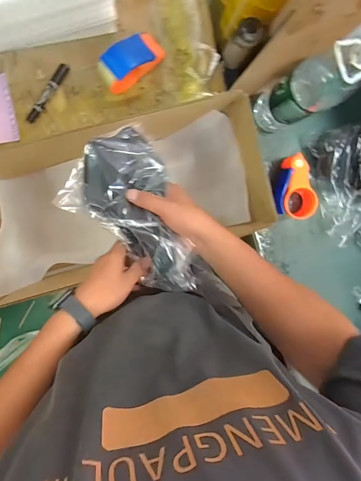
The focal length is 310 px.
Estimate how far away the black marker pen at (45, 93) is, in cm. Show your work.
Edge pixels: (66, 64), (29, 123)
True size parallel to the image plane ≈ 14.9 cm
Apparent size = sqrt((66 - 29)^2 + (123 - 64)^2) = 70 px
Distance from the camera = focal length * true size / apparent size = 310 * 14.9 / 70 = 66.0 cm
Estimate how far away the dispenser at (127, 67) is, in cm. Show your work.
Edge pixels: (104, 80), (154, 39)
True size parallel to the image plane ≈ 13.4 cm
Apparent size = sqrt((154 - 104)^2 + (80 - 39)^2) = 65 px
Distance from the camera = focal length * true size / apparent size = 310 * 13.4 / 65 = 63.9 cm
